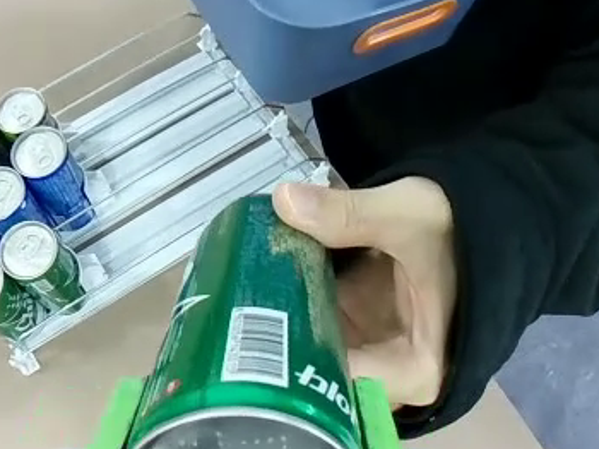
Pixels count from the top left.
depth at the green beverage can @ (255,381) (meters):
0.105
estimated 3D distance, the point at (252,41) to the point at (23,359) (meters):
0.396
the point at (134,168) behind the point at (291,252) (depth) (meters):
0.488
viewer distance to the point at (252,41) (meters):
0.374
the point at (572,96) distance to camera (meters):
0.370
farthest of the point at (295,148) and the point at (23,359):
point at (295,148)
